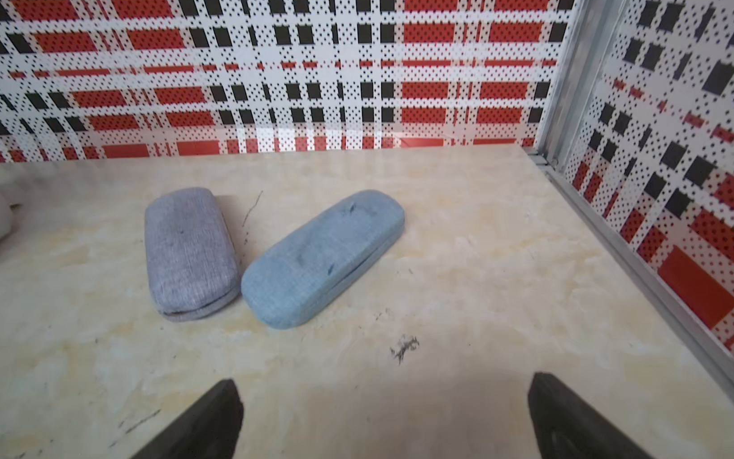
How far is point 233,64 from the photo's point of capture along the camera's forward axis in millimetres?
426

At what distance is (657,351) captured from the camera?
209mm

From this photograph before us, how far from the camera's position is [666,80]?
0.29 m

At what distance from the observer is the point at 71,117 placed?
0.47m

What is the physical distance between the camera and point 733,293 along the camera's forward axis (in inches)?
9.53

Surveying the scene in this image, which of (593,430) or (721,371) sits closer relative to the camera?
(593,430)

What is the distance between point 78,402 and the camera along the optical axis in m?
0.20

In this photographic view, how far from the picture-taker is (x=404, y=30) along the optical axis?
0.40 meters

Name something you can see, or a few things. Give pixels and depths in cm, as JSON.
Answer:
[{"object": "blue case", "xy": [322, 259], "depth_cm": 24.5}, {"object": "purple-grey case", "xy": [189, 254], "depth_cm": 24.8}]

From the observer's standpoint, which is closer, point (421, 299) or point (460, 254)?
point (421, 299)

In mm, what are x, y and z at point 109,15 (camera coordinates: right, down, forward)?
(-320, -248, 393)

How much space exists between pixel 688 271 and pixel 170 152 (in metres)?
0.69

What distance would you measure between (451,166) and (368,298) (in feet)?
0.80

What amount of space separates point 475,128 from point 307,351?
1.295 feet

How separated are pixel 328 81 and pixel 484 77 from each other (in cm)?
22.3

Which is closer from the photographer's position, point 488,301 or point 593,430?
point 593,430

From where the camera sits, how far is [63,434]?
0.627 feet

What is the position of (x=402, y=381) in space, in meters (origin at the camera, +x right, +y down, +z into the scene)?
(0.025, 0.096, 0.202)
